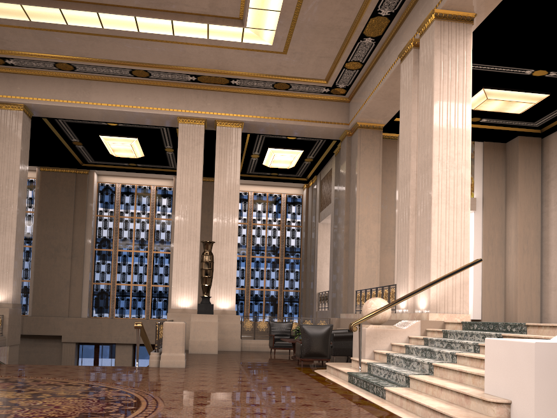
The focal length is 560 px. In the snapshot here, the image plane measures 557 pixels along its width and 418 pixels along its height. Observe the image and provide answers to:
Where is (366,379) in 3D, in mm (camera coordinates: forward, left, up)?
(7286, -1183, -2270)

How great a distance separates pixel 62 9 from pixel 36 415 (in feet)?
33.2

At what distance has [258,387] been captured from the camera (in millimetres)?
7266

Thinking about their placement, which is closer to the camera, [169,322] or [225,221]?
[169,322]

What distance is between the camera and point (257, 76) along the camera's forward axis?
607 inches

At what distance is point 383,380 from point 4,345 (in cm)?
1075

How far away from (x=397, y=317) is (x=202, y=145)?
7.79 meters

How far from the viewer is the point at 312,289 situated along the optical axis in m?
21.1

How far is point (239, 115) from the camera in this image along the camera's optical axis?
52.6ft

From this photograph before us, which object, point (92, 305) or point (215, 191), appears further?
point (92, 305)

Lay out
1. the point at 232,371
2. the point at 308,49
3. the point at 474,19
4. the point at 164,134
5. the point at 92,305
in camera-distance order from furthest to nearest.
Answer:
the point at 92,305
the point at 164,134
the point at 308,49
the point at 474,19
the point at 232,371

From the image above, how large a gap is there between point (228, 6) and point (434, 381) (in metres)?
9.42

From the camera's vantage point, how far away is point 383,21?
12.4 meters

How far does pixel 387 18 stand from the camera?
12304 millimetres

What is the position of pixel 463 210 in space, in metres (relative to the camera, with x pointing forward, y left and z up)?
(9.68, -3.18, -0.02)

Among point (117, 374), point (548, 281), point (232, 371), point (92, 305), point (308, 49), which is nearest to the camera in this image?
point (117, 374)

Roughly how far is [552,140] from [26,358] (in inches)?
764

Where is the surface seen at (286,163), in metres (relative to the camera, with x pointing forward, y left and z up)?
(19.97, -0.28, 1.57)

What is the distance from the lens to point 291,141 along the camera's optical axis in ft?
59.8

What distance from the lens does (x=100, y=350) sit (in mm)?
21024

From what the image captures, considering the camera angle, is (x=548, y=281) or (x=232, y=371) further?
(x=548, y=281)

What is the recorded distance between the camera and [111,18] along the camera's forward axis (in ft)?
42.5

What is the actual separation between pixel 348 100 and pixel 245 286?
934 centimetres
